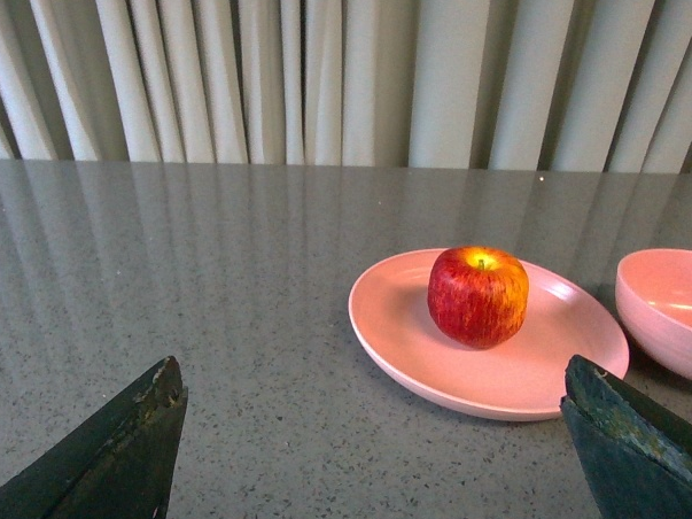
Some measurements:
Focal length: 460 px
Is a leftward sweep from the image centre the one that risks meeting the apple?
no
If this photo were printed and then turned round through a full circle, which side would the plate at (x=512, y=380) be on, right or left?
right
